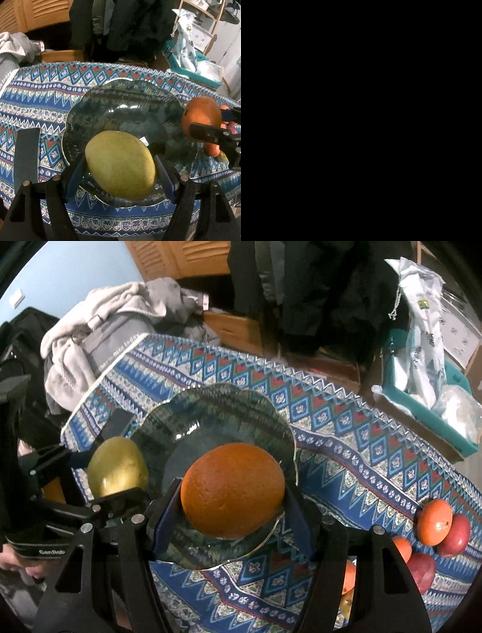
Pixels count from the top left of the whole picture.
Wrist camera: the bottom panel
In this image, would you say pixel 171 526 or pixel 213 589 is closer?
pixel 171 526

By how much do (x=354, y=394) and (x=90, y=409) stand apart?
56.4 cm

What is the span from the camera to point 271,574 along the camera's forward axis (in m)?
0.154

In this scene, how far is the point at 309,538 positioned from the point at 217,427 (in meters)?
0.226

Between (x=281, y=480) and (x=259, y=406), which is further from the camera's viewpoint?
(x=259, y=406)

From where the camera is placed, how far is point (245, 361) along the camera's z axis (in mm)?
311

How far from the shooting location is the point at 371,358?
0.453 metres

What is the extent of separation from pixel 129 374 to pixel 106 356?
0.469 feet

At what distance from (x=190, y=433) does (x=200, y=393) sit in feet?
0.208

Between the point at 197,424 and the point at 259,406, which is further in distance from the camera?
the point at 197,424

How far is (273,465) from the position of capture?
0.105m

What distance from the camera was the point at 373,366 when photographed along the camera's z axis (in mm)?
393

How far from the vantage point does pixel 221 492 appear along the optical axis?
0.090m

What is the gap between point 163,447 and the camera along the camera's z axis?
27.1cm

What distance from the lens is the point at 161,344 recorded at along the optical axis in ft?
1.289

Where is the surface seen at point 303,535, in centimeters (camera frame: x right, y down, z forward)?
(3.1, 4.5, 7.1)

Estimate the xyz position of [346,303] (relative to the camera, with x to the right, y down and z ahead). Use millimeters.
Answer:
(292, -343, 322)
